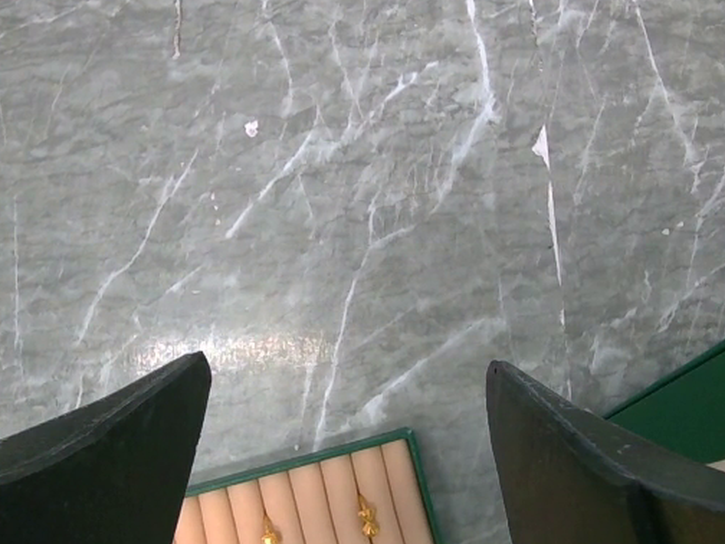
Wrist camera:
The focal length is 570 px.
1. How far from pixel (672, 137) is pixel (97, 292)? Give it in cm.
36.0 cm
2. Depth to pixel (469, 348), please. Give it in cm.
32.0 cm
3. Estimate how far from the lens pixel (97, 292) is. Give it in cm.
32.2 cm
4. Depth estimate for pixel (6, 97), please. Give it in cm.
34.6 cm
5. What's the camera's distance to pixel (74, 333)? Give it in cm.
31.6 cm
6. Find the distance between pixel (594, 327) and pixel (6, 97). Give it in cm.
37.8 cm
